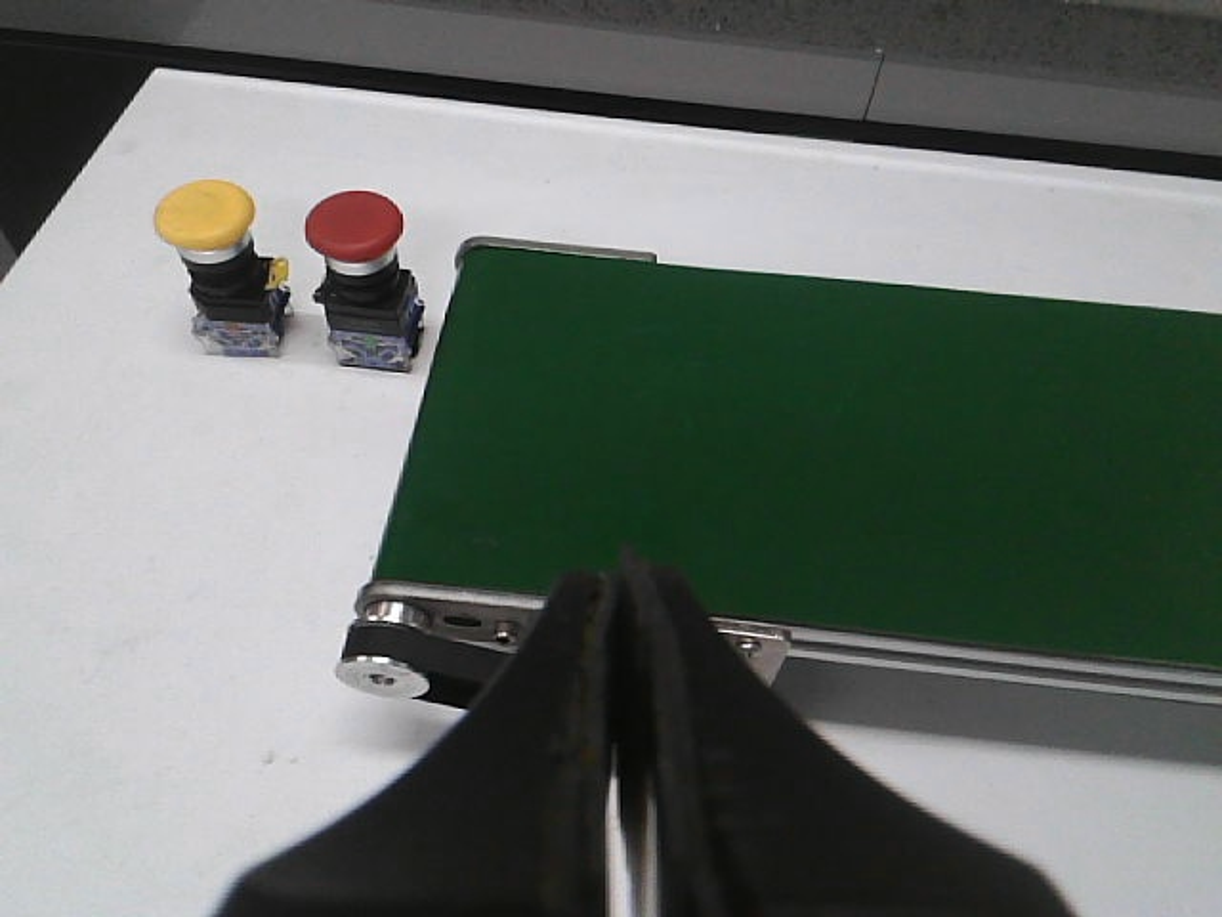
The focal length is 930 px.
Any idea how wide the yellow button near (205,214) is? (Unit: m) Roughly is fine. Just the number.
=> 0.04
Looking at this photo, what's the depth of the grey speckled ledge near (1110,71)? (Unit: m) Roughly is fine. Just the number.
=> 0.48
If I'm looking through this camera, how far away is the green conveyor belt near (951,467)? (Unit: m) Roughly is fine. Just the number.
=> 0.32
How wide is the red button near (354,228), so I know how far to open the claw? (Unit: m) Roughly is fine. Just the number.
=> 0.04
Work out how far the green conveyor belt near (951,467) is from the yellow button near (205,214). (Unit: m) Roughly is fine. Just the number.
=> 0.30
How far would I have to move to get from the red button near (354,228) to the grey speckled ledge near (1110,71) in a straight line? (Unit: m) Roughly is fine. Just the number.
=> 0.39
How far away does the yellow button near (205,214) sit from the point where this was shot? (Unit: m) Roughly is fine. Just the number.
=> 0.37
